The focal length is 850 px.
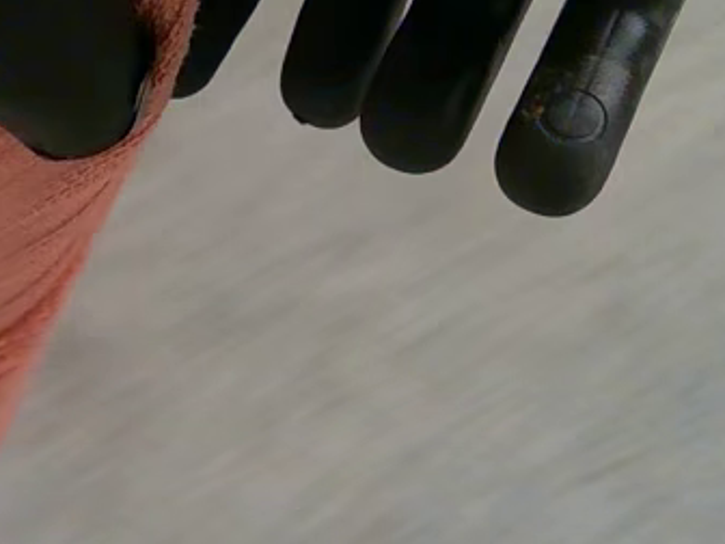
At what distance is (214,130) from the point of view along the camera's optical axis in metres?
0.52

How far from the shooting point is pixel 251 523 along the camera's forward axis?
552 mm

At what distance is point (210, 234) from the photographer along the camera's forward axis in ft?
1.73

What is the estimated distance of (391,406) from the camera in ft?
1.83

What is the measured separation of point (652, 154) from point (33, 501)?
17.85 inches

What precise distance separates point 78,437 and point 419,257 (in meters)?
0.24

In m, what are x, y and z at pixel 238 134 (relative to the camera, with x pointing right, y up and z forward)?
(-0.078, 0.086, 0.523)

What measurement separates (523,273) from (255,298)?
173 mm

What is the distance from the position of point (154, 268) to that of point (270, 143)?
10.7 cm

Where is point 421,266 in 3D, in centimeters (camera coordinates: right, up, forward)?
(3.7, 0.4, 55.1)

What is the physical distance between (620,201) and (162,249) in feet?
0.97

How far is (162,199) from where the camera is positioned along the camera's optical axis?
52.0cm

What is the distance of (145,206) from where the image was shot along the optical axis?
51.9 centimetres

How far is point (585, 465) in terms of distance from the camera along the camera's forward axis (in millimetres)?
582

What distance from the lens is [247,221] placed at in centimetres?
53.0

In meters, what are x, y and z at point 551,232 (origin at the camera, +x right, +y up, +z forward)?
(0.121, 0.027, 0.562)

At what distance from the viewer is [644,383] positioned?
58.2cm

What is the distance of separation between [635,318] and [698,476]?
11.4 cm
